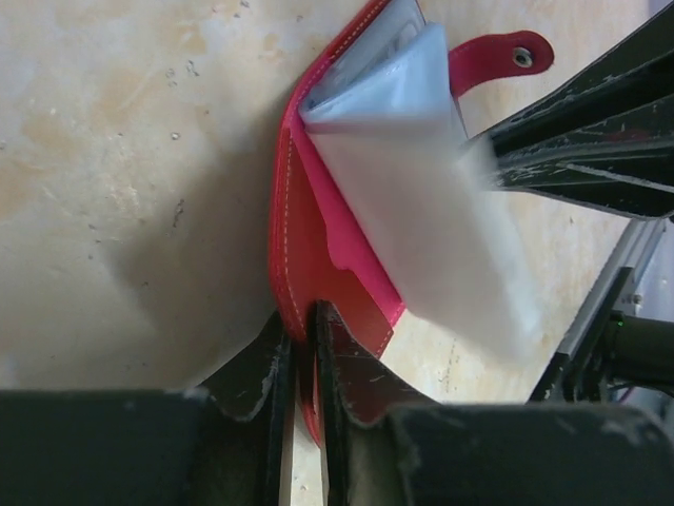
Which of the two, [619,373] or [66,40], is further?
[619,373]

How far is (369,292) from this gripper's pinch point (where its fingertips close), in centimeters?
3.8

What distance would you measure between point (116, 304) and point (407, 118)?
103 millimetres

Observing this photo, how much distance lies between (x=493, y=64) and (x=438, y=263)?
84 millimetres

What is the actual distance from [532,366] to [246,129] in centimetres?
27.8

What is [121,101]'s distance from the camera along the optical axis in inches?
4.24

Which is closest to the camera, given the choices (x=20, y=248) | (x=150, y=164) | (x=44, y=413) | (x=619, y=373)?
(x=44, y=413)

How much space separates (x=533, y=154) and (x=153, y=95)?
0.412ft

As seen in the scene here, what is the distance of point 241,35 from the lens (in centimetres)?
13.2

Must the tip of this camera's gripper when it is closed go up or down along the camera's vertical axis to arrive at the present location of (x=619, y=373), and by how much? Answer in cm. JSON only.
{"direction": "down", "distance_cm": 8.8}

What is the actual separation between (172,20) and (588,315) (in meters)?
0.418

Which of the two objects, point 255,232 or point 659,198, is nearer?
point 255,232

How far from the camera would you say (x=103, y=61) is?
104mm

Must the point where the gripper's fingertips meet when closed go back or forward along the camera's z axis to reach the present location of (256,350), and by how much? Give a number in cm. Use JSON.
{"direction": "back", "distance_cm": 4.3}

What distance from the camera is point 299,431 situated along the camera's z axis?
0.533 ft

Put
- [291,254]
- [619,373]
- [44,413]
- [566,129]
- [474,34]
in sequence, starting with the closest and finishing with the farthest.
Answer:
[44,413] → [291,254] → [566,129] → [474,34] → [619,373]

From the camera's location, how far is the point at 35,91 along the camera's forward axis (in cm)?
9.4

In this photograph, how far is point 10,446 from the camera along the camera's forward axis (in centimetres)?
3.0

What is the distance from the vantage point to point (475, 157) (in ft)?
0.524

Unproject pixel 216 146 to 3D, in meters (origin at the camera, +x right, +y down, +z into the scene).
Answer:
(-0.035, -0.031, 0.128)

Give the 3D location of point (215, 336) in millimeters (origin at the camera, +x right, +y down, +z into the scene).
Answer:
(-36, 25, 133)

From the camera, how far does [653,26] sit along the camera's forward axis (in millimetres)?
145

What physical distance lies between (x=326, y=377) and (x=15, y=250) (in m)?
0.073

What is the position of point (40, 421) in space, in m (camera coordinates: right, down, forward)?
(-0.021, 0.012, 0.031)

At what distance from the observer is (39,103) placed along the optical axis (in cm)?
9.5

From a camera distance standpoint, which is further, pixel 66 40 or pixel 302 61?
pixel 302 61

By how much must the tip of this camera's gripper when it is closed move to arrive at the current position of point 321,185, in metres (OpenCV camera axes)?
(0.005, -0.042, 0.006)
